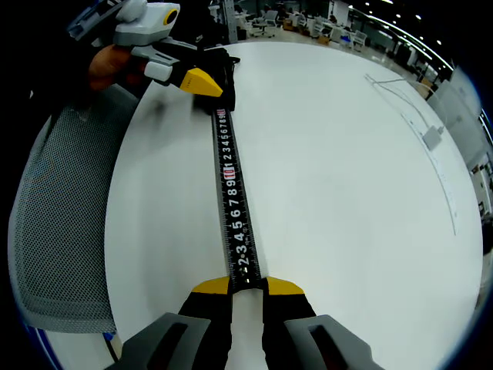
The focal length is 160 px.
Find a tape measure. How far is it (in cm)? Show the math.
Pixel: (239, 239)
Edge pixels: (218, 201), (246, 197)
Size in pixels = sqrt((246 - 218)^2 + (201 - 197)^2) = 28 px
Actual size: about 2.2 cm
Depth = focal length * actual size / size in pixels = 160 * 2.2 / 28 = 12.6 cm
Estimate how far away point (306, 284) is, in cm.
11.8
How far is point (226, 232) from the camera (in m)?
0.118
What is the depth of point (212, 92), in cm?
15.3
